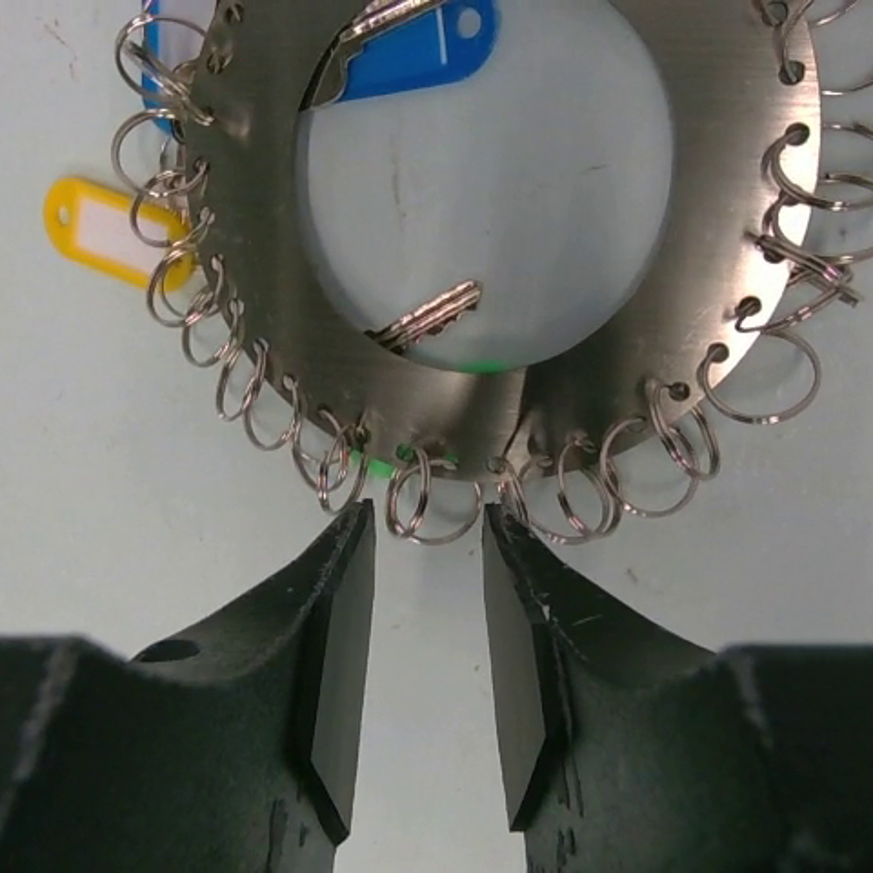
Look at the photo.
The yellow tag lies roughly 0.133 meters from the fingertips.
